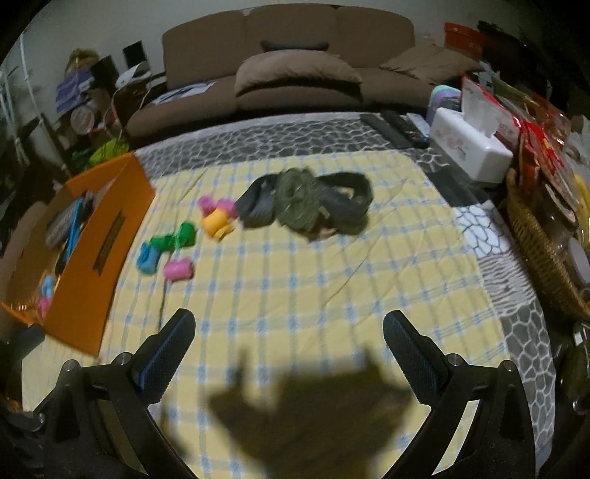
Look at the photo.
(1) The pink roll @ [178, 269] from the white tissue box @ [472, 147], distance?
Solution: About 19.1 inches.
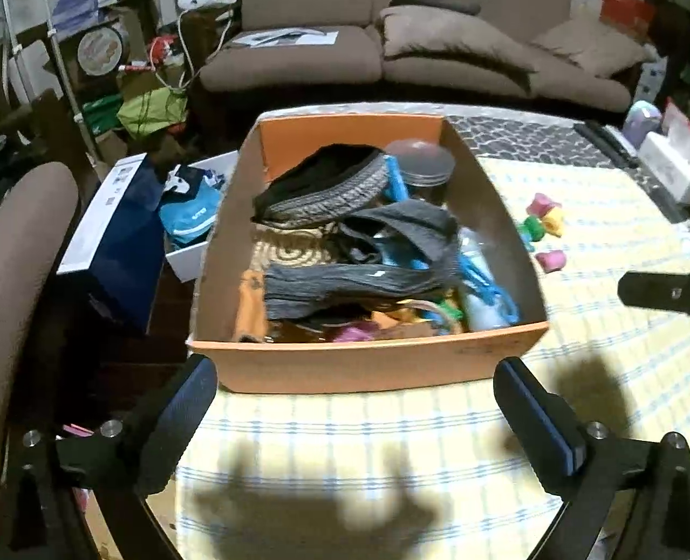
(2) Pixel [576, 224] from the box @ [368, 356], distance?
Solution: About 15.3 inches.
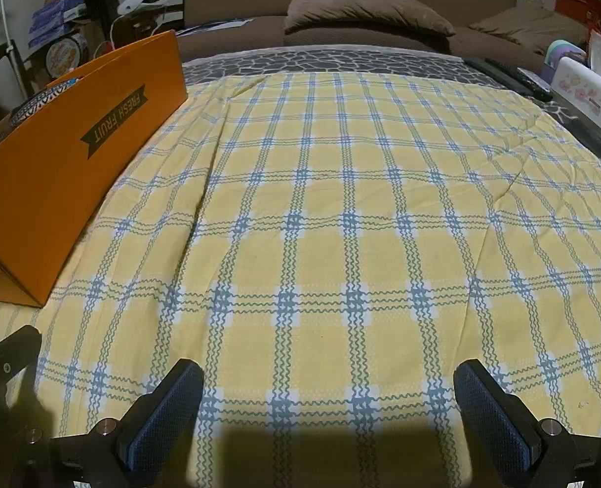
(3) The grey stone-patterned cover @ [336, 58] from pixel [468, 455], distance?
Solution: About 19.3 inches.
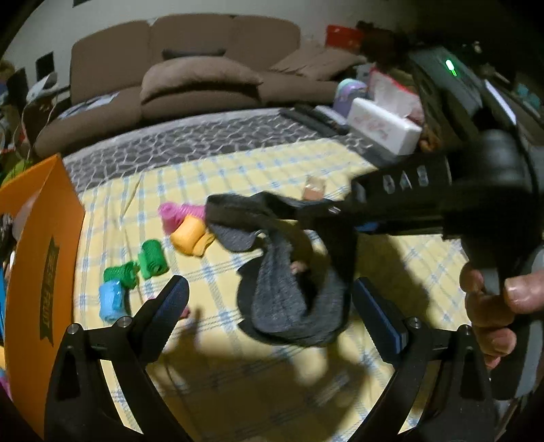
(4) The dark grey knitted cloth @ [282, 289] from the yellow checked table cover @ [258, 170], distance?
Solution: About 7.8 inches.
